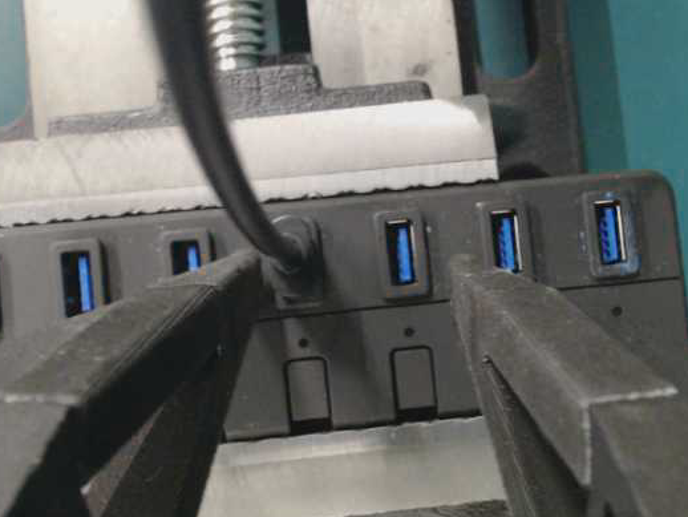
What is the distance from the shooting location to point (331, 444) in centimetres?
16.7

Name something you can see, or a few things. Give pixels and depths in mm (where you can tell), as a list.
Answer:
- fixed hub (340, 348): 168 mm
- black USB (292, 258)

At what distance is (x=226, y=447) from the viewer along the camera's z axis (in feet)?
0.55

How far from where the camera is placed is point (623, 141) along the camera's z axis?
8.91 inches

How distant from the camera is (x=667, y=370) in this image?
9.5 cm

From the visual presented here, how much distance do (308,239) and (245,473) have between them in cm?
4.7

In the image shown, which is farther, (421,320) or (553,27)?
(553,27)

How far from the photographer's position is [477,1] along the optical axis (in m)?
0.23

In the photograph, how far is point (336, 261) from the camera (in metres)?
0.17

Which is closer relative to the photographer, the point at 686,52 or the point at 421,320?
the point at 421,320

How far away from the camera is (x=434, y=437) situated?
16.7cm

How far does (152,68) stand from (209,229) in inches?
1.93

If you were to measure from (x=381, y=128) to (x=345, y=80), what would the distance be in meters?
0.03

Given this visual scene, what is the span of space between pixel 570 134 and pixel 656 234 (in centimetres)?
5.3

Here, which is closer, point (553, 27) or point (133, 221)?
point (133, 221)

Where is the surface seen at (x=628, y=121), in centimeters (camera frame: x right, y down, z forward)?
(7.5, -3.6, 22.7)

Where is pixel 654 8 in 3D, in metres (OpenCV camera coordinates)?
(0.083, -0.067, 0.229)

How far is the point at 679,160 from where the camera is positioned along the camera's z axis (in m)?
0.23
